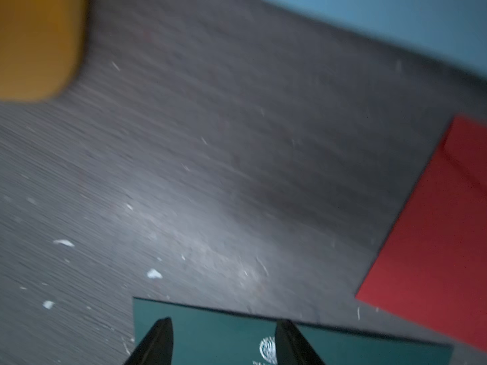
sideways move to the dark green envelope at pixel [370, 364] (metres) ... 0.09 to the right
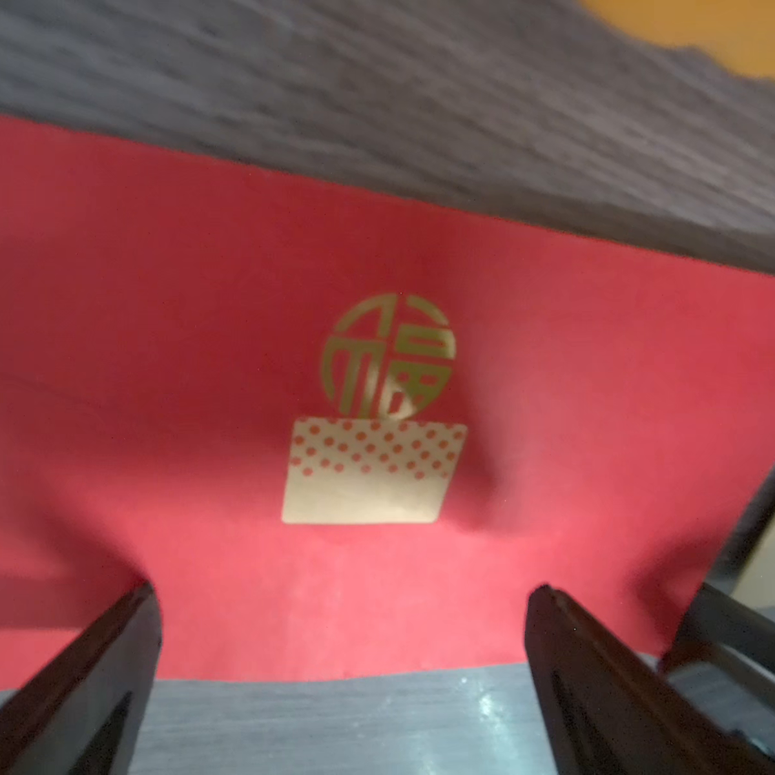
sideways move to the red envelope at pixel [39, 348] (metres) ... 0.05 to the left
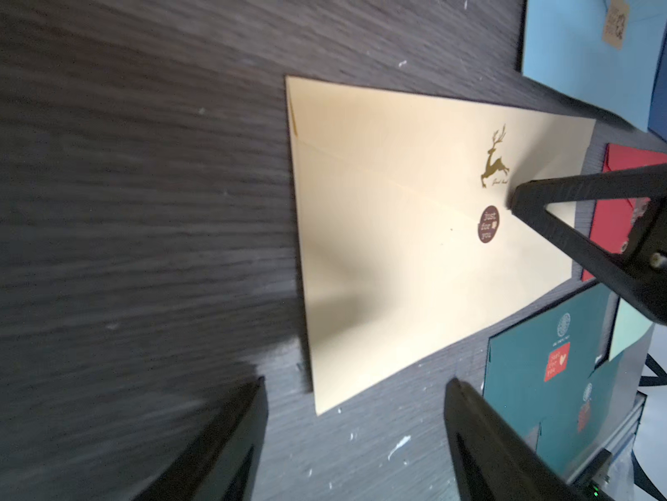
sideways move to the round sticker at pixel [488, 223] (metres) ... 0.07 to the right
